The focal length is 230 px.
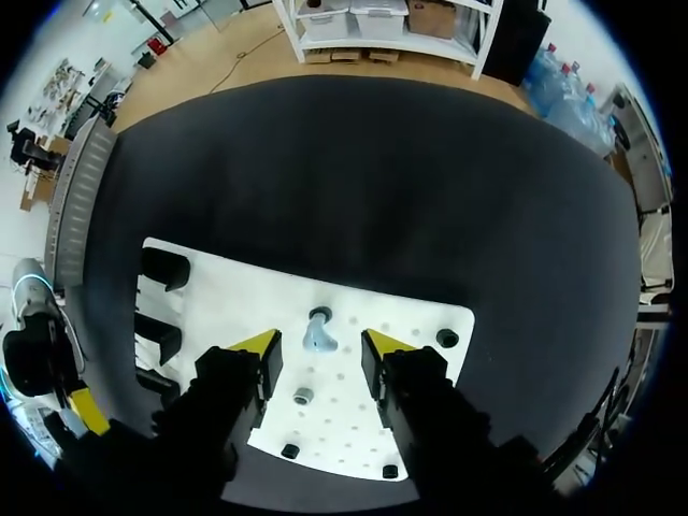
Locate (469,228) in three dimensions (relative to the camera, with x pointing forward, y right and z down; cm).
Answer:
(13.2, 9.3, -1.5)

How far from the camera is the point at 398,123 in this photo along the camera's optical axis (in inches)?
6.02

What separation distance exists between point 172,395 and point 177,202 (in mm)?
184

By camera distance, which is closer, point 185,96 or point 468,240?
point 468,240

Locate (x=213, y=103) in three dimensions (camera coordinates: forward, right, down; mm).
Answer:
(199, -137, -173)

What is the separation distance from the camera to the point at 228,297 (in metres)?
0.152

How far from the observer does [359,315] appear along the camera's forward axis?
5.27 inches

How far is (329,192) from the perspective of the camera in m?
0.155

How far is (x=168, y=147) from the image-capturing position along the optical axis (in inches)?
7.99

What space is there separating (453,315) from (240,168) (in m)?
0.195

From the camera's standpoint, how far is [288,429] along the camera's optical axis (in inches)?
5.14

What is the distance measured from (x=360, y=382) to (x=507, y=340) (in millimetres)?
109

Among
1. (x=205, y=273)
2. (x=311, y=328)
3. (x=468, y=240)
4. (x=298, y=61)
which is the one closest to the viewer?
(x=311, y=328)

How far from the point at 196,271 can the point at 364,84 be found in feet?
0.719

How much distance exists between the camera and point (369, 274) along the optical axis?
0.142 meters

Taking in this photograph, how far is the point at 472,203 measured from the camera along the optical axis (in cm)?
13.4

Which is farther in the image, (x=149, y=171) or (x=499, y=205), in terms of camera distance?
(x=149, y=171)
